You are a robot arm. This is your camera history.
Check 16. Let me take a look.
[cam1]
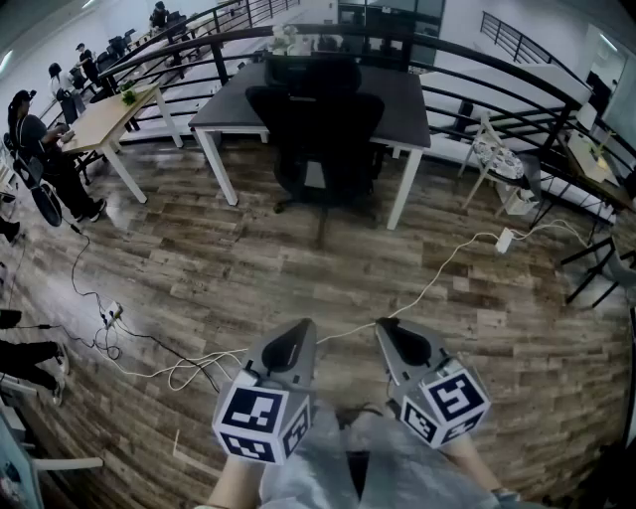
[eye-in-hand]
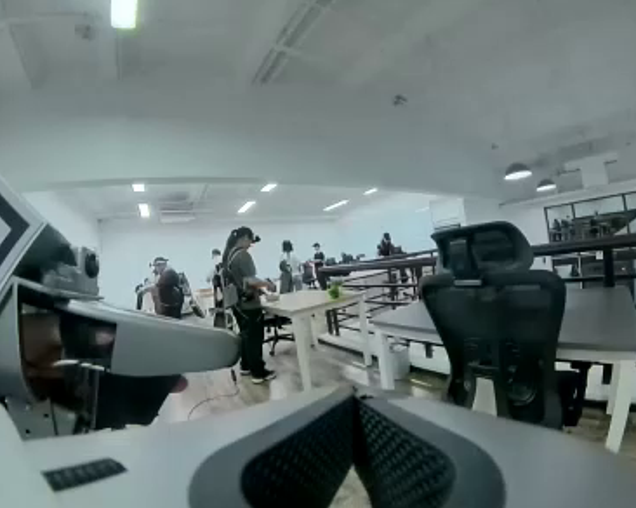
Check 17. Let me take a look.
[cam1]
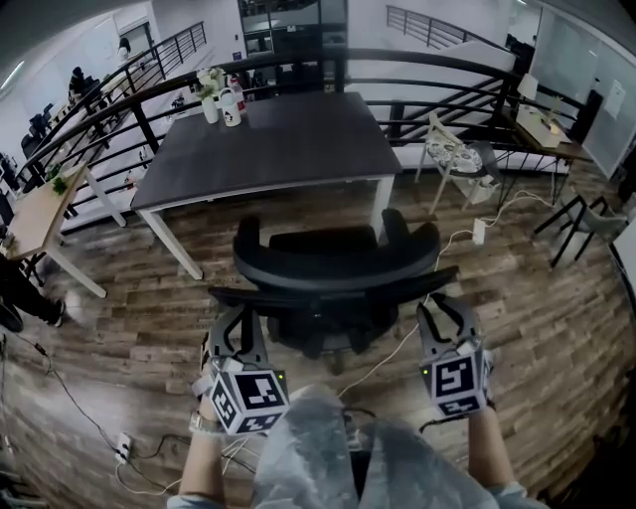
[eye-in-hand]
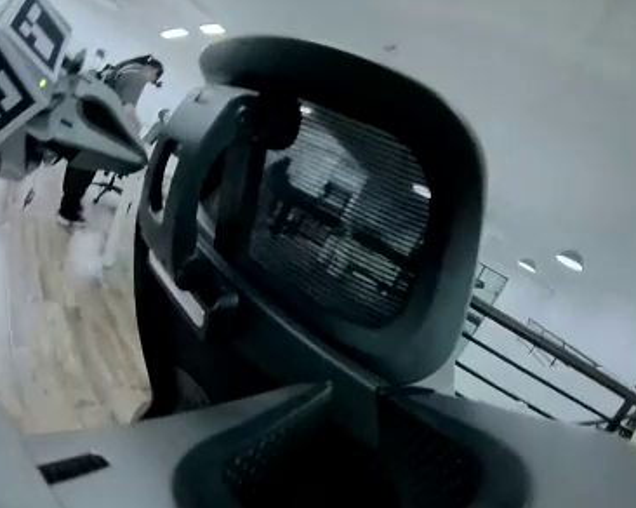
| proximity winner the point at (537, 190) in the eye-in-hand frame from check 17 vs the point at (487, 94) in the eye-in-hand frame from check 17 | The point at (487, 94) in the eye-in-hand frame from check 17. |
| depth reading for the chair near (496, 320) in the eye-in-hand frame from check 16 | 70cm. |
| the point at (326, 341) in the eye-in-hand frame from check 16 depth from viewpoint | 321cm. |
